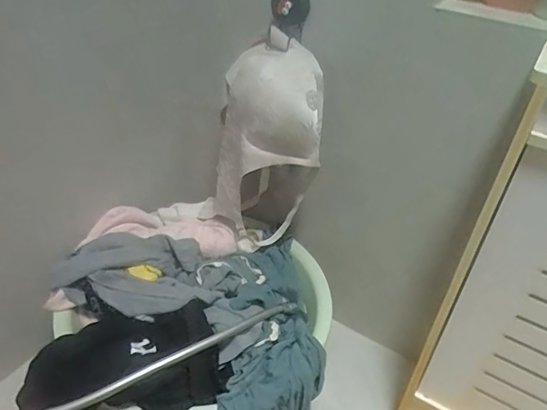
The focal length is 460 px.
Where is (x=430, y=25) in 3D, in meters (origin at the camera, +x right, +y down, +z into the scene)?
(0.224, -0.256, 0.657)

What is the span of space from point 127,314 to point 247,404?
24.5 centimetres

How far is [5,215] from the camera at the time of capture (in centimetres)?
105.6

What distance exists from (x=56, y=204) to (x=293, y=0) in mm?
737

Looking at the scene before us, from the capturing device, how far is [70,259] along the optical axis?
779 mm

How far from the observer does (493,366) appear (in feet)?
2.166

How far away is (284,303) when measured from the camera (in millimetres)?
811

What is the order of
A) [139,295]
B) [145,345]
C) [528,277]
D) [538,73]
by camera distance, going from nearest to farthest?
[538,73] → [528,277] → [145,345] → [139,295]

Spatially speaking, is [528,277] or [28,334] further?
[28,334]

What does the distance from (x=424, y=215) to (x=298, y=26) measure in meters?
0.401

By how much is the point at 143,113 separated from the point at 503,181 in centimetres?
68.6

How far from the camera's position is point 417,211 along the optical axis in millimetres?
848

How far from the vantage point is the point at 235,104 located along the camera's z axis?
764 mm

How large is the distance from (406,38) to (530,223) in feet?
1.066

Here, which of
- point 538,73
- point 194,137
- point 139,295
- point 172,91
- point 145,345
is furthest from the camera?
point 194,137

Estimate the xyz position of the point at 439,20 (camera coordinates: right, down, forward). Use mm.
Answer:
(233, -258, 645)

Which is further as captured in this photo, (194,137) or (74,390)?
(194,137)

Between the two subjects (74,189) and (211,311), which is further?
(74,189)

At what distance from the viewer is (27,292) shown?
0.803 m

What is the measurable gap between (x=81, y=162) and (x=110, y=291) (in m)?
0.389

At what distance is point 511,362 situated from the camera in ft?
2.107

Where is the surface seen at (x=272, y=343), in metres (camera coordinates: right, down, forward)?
(-0.001, 0.221, 0.731)

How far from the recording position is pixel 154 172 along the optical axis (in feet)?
3.656
